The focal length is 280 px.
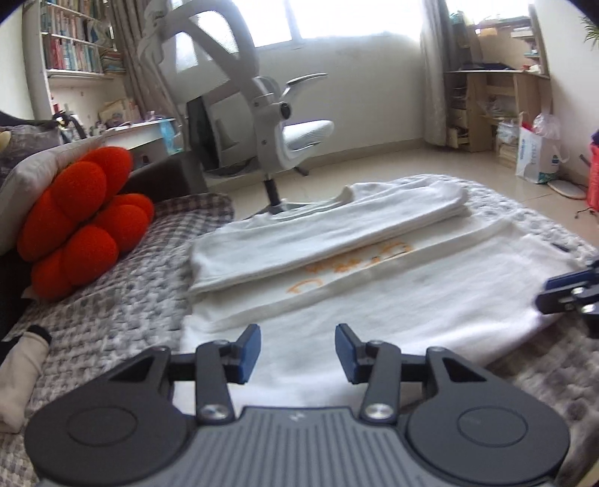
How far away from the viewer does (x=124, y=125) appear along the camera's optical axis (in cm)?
101.5

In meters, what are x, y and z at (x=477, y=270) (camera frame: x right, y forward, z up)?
(0.167, 0.220, -0.006)

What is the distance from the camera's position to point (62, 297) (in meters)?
0.422

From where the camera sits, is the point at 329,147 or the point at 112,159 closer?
the point at 112,159

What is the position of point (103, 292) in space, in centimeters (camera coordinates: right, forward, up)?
(-31.5, 37.4, -4.6)

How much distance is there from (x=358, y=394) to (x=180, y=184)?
700 mm

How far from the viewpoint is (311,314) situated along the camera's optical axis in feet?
0.767

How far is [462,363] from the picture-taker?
0.077 metres

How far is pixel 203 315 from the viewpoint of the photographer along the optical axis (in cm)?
26.3

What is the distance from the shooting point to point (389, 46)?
1.706 meters

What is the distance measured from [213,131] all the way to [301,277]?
71.9 centimetres

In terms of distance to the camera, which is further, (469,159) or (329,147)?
(329,147)

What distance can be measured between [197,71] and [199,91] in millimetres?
75

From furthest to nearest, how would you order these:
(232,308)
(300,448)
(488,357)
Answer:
(232,308) → (488,357) → (300,448)

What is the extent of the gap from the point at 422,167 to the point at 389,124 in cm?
61.8

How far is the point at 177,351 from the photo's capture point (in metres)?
0.232

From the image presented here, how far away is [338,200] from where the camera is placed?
0.428m
